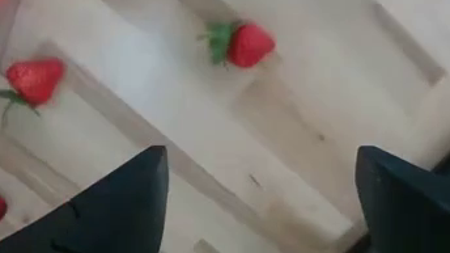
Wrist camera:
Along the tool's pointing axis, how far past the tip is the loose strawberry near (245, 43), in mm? Around 177 millimeters
